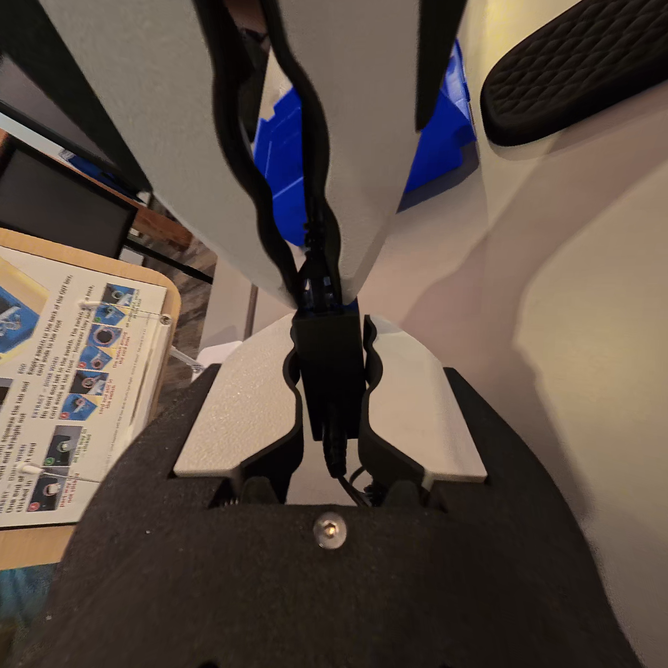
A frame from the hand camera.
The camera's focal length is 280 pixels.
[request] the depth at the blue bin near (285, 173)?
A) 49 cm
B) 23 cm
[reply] A)
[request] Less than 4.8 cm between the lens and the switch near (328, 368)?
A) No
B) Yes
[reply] A)
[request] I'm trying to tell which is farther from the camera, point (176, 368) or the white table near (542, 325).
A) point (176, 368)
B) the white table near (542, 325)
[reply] A)
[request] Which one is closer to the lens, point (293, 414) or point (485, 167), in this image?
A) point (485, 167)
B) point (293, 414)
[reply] B)
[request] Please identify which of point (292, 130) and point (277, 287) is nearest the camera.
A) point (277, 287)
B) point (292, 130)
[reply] A)
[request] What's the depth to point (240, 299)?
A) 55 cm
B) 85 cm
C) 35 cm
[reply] A)
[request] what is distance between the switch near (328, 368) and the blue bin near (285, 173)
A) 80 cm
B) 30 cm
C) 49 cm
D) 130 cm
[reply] C)
